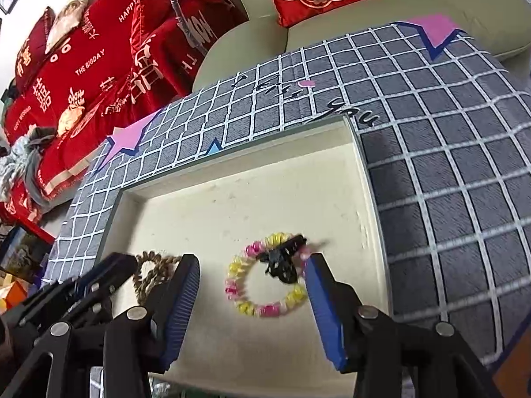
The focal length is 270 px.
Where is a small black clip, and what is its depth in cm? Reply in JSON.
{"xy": [279, 259], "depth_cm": 18.7}
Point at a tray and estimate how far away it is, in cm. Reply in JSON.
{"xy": [301, 179], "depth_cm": 24.2}
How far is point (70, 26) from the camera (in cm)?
115.9
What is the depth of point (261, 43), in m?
0.661
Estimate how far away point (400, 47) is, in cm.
28.8
